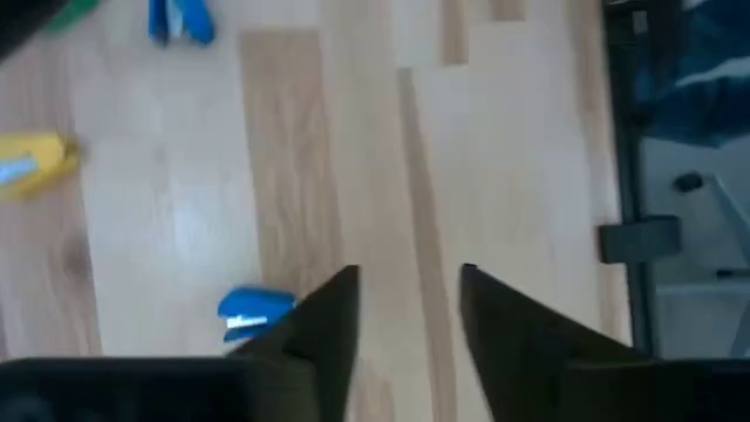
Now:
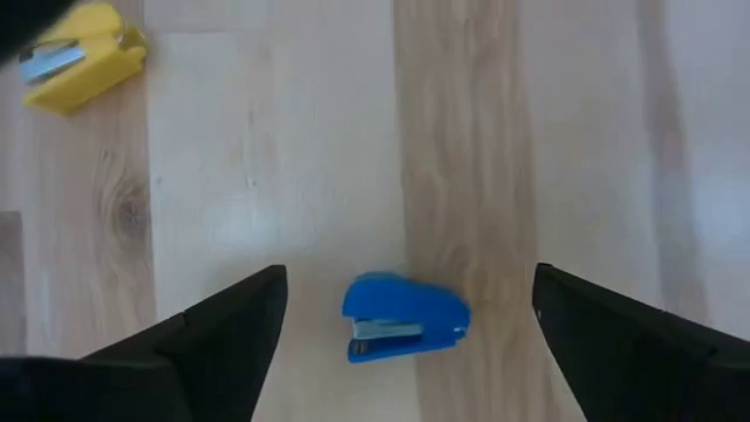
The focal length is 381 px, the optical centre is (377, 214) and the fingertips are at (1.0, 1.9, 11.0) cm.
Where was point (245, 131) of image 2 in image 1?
[152, 203]
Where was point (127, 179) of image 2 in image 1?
[71, 238]
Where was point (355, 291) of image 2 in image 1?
[227, 299]
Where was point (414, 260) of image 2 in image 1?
[266, 275]
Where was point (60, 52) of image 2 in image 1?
[18, 162]
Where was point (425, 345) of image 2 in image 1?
[269, 327]
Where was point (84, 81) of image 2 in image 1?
[39, 183]
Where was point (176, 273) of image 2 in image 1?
[113, 298]
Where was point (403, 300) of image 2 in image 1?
[254, 302]
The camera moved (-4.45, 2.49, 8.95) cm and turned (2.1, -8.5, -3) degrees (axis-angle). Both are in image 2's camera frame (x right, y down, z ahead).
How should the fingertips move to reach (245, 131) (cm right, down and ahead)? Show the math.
Match in image 1: (152, 203)
Lens distortion: small
With the camera's turn undone = (152, 203) rotated by (-2.1, 8.5, 3) degrees = (223, 208)
Parallax in y = 208 − 131 = 77 px
Pixels from centre = 208 − 214 = -6 px
Depth = (focal length × move down − pixels from centre × move ahead) / parallax = (381 × 2.49 − (-6) × 8.95) / 77 = (948.69 − (-53.7)) / 77 = 1002.39 / 77 = 13.0 cm
Right of the camera = (x − centre x) × depth / focal length = (245 − 377) × 13.0 / 381 = -4.5 cm
Down from the camera = (y − centre y) × depth / focal length = (131 − 214) × 13.0 / 381 = -2.8 cm
Offset = (right, down, depth) − fingertips = (-4.5, -2.8, 13.0) − (1.0, 1.9, 11.0) = (-5.5, -4.7, 2.0) cm
Would closing now pinch that exact spot? no
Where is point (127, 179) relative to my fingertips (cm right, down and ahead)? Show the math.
Match in image 1: (71, 238)
Lens distortion: small
With the camera's turn undone = (71, 238) rotated by (-2.1, 8.5, 3) degrees = (153, 236)
Parallax in y = 236 − 179 = 57 px
Pixels from centre = 236 − 214 = 22 px
Depth = (focal length × move down − pixels from centre × move ahead) / parallax = (381 × 2.49 − 22 × 8.95) / 57 = (948.69 − 196.9) / 57 = 751.79 / 57 = 13.2 cm
Right of the camera = (x − centre x) × depth / focal length = (127 − 377) × 13.2 / 381 = -8.7 cm
Down from the camera = (y − centre y) × depth / focal length = (179 − 214) × 13.2 / 381 = -1.2 cm
Offset = (right, down, depth) − fingertips = (-8.7, -1.2, 13.2) − (1.0, 1.9, 11.0) = (-9.7, -3.1, 2.2) cm
Would closing now pinch that exact spot? no
